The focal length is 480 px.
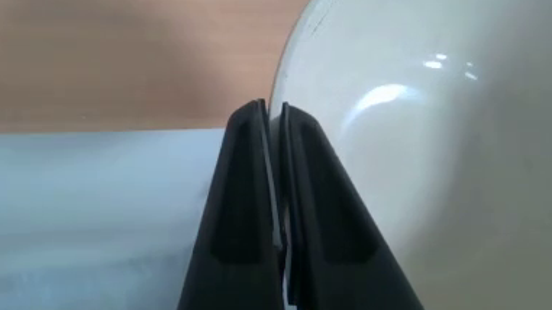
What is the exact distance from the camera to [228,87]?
0.281 meters

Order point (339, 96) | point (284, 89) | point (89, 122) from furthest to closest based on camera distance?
point (89, 122)
point (339, 96)
point (284, 89)

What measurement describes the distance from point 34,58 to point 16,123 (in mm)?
39

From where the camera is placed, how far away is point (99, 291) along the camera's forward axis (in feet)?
2.886

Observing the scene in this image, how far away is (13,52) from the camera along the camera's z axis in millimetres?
235

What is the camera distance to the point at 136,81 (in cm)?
25.8

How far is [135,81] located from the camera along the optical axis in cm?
25.8

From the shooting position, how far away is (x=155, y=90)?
0.261 metres

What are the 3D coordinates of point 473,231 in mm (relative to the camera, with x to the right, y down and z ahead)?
(71, 28, 180)

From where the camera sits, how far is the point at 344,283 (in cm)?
7.4

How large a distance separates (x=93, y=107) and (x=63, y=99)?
16 mm

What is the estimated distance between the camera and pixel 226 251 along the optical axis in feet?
0.253

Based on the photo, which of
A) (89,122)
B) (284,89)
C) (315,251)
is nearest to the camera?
(315,251)

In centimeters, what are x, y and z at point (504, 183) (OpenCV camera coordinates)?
(8.4, 1.0, 18.1)

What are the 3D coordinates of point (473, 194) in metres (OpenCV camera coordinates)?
(0.073, 0.015, 0.182)

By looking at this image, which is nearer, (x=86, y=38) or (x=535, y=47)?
(x=535, y=47)

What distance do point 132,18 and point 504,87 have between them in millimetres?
201

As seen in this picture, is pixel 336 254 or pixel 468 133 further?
pixel 468 133

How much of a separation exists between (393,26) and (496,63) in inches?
1.76

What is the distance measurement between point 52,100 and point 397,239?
179 millimetres

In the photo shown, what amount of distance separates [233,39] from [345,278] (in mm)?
244

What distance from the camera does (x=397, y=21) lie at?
0.523 feet

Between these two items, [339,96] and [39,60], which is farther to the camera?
[39,60]
